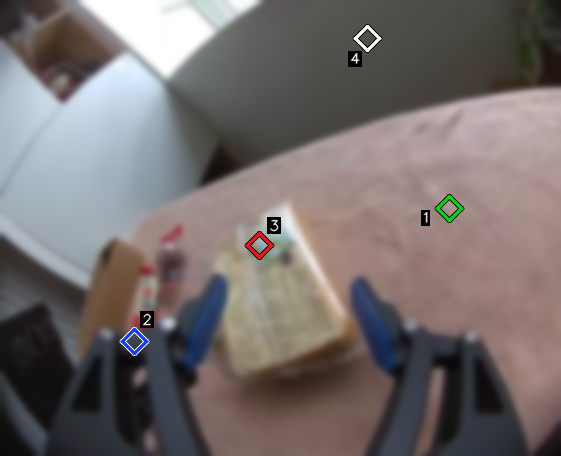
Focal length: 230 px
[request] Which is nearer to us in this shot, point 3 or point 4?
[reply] point 3
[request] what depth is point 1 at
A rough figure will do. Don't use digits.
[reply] five inches
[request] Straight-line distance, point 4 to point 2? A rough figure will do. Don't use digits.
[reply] twenty-six inches
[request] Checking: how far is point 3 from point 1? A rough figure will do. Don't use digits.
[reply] five inches
